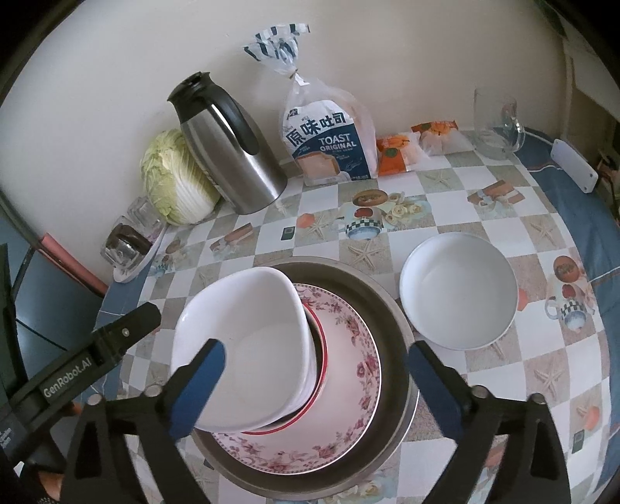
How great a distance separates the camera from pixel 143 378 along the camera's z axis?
0.314m

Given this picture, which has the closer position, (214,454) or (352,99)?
(214,454)

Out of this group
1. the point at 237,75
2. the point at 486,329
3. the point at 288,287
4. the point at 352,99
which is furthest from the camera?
the point at 237,75

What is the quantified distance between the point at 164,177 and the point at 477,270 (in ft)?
1.634

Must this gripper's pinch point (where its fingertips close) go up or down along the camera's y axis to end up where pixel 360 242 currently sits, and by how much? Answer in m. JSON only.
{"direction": "up", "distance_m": 0.077}

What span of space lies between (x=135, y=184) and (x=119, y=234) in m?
0.219

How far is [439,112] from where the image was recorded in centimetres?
35.5

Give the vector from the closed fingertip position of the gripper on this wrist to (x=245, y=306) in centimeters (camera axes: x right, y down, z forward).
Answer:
(-5.6, -1.0, 5.5)

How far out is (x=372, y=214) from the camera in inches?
12.70

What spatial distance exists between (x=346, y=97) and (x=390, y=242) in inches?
8.73

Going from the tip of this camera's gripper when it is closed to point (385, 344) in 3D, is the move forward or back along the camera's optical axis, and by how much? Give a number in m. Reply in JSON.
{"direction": "forward", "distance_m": 0.053}

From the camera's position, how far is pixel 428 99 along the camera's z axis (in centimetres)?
33.8

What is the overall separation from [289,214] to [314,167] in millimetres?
89

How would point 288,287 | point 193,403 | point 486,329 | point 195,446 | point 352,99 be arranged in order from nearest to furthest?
point 193,403
point 288,287
point 486,329
point 195,446
point 352,99

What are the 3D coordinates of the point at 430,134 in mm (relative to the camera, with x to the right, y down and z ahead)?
(202, -241, 327)

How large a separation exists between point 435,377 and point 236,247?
14.63 inches

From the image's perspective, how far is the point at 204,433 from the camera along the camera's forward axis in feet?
0.572

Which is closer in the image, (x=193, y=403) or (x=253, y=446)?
(x=193, y=403)

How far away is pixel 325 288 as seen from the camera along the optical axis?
22.8cm

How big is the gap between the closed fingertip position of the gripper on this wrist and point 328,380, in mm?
95

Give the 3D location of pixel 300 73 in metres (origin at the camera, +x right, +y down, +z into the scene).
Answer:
(-0.026, -0.373, 0.327)

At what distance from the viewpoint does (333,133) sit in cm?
29.7

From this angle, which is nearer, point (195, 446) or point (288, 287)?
point (288, 287)

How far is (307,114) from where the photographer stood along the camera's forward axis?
28.0 cm

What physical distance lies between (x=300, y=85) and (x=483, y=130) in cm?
33.3

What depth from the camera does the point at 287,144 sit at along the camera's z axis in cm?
32.5

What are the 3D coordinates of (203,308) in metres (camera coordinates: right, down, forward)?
(-0.089, 0.028, 0.174)
